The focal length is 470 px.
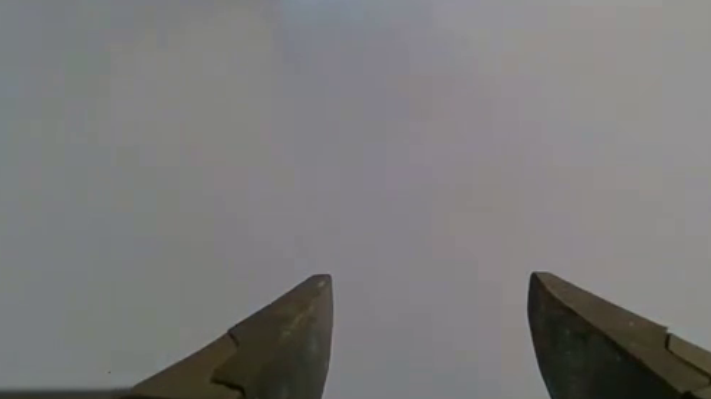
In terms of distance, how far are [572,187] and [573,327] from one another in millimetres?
178

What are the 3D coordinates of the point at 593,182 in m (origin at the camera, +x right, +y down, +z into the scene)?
(0.127, -0.009, 0.241)

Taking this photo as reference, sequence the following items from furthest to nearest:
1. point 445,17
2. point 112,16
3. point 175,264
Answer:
point 112,16 > point 445,17 > point 175,264

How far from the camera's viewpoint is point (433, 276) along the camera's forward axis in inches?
9.27

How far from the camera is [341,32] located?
320mm

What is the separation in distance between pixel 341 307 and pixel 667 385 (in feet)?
0.62

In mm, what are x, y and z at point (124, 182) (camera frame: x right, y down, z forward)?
(-141, -10, 297)

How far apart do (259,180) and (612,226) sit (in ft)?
0.64

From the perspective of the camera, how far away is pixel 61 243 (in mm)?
287

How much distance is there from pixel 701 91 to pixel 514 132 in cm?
10.8

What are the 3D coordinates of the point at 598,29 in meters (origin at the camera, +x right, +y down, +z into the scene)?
(0.151, -0.106, 0.283)

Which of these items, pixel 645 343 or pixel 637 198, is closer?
pixel 645 343

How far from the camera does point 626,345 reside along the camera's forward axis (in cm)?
6.7

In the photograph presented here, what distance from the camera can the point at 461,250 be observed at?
0.24 m

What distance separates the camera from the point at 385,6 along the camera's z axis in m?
0.32

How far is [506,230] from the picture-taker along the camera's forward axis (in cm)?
23.9

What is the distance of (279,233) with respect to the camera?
263mm

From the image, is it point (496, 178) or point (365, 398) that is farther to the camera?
point (496, 178)

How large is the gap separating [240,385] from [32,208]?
30.5 cm

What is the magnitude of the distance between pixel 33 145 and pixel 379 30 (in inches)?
9.53

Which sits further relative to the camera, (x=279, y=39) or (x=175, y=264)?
(x=279, y=39)

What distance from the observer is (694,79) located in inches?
10.08

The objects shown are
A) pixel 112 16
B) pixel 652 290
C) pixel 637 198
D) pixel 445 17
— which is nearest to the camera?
pixel 652 290
